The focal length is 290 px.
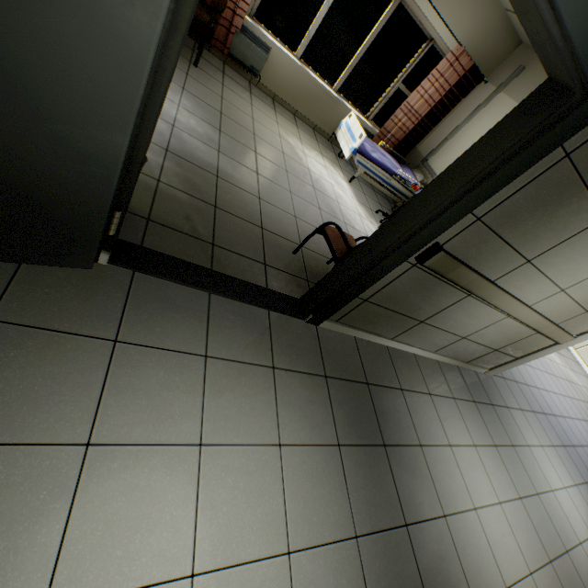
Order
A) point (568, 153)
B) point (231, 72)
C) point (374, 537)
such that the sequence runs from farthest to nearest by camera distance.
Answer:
point (231, 72)
point (374, 537)
point (568, 153)

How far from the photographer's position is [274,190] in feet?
11.8

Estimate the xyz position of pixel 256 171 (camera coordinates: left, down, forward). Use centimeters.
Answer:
(46, -150, 360)

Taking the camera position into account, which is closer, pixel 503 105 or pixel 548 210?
pixel 548 210

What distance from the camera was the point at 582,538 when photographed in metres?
3.41

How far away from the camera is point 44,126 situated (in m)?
1.02

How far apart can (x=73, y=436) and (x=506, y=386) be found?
18.2ft

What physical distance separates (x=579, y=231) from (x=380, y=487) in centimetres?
229

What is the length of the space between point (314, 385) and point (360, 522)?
2.87 feet

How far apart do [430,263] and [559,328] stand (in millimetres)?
2425

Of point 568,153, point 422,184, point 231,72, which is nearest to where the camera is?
point 568,153

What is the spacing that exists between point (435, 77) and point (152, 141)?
5.52 meters

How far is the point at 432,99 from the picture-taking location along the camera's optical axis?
5801 millimetres

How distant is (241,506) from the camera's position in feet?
4.89

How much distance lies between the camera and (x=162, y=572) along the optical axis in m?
1.19

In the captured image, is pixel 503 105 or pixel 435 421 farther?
pixel 503 105

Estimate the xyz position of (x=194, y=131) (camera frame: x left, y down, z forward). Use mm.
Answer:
(1094, -1780, 3227)

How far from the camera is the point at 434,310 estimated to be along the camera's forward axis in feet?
8.98

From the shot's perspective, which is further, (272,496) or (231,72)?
(231,72)

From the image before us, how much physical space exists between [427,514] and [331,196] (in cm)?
405

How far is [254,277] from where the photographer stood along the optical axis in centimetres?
250

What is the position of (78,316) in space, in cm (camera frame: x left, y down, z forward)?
(112, 12, 152)

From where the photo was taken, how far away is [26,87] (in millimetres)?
915
